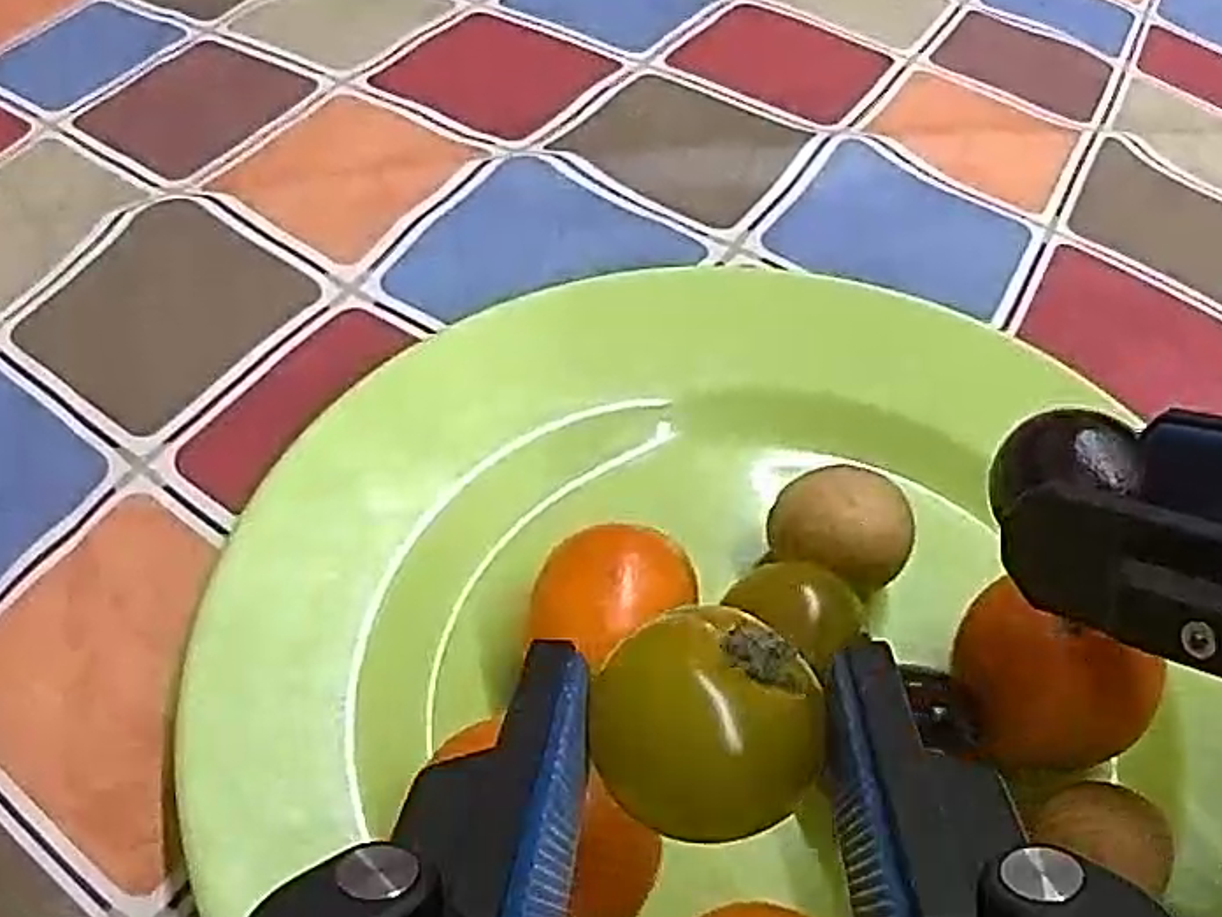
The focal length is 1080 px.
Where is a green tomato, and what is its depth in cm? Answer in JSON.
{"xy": [704, 729], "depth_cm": 11.0}
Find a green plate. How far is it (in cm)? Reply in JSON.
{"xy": [364, 612], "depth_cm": 19.0}
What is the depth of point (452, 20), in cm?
37.7
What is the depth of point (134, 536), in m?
0.21
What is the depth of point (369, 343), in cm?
25.7
